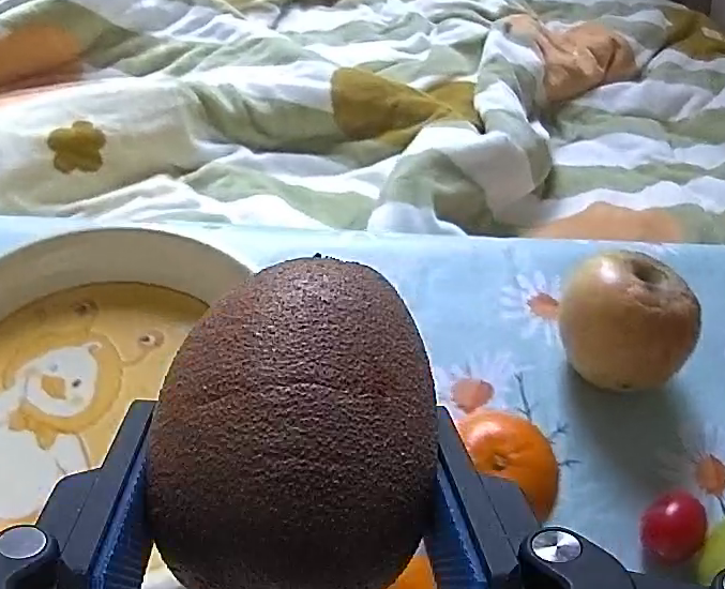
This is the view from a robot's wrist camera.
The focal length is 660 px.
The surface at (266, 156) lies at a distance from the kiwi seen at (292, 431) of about 66.4 cm.
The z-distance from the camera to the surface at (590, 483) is 28.7 cm.
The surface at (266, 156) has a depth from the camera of 72.5 cm.
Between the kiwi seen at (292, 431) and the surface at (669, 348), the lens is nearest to the kiwi seen at (292, 431).
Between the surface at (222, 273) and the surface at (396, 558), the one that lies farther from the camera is the surface at (222, 273).
